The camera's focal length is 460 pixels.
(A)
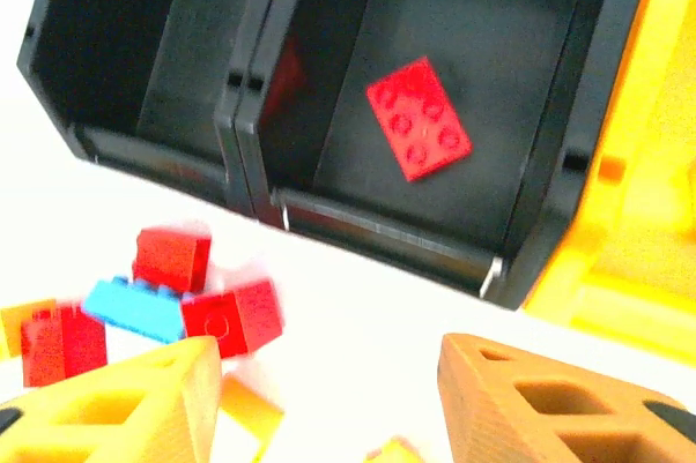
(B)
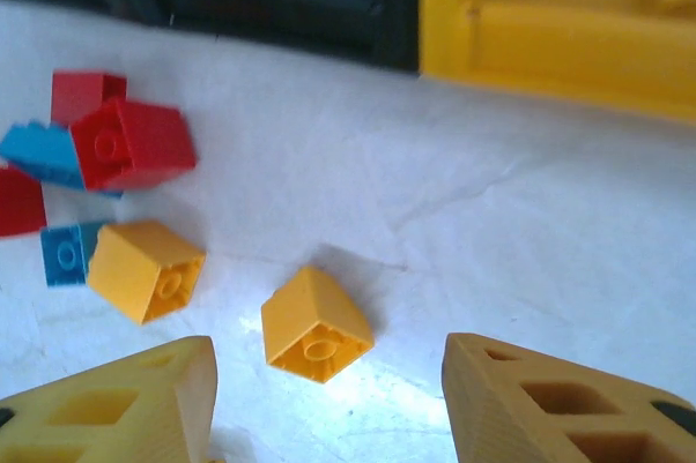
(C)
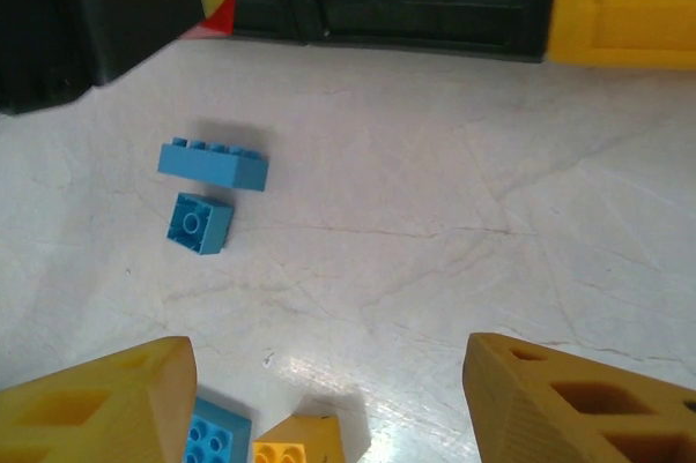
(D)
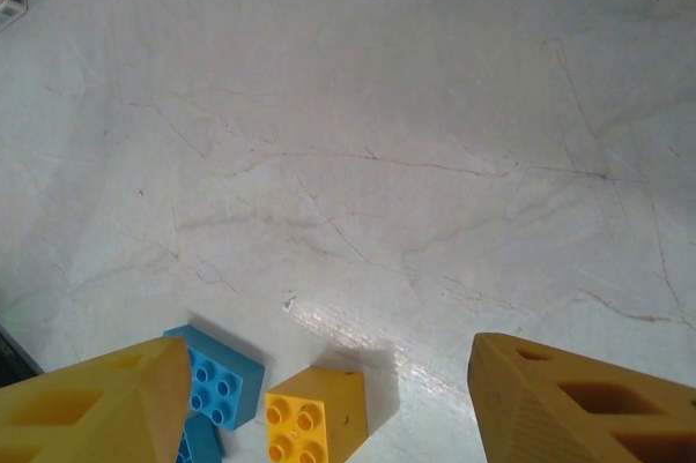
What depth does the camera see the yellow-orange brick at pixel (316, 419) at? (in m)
0.189 m
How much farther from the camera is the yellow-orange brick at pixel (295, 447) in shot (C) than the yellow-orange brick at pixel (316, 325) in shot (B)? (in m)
0.056 m
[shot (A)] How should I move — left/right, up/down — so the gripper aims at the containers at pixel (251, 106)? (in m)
left 0.028 m / up 0.026 m
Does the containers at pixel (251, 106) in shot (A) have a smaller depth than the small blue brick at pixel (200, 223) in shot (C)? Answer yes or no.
yes
